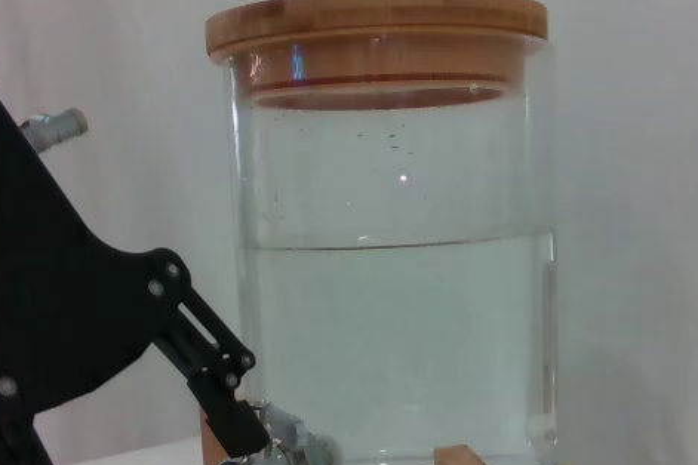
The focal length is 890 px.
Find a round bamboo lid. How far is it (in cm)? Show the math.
Pixel: (426, 46)
Edges: (206, 30), (546, 30)
Size in the image = 546 - 206 = 340 px
Physical size ≈ 14.4 cm
Distance from the camera = focal length × physical size / size in the image = 890 × 14.4 / 340 = 37.7 cm
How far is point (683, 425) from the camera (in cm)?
51.1
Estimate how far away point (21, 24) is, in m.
1.200
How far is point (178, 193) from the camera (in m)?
0.937
